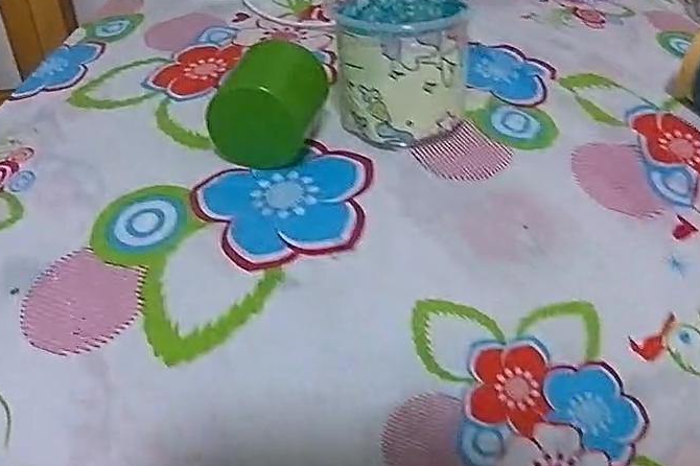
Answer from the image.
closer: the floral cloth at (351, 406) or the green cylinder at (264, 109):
The floral cloth.
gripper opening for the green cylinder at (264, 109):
4.8 centimeters.
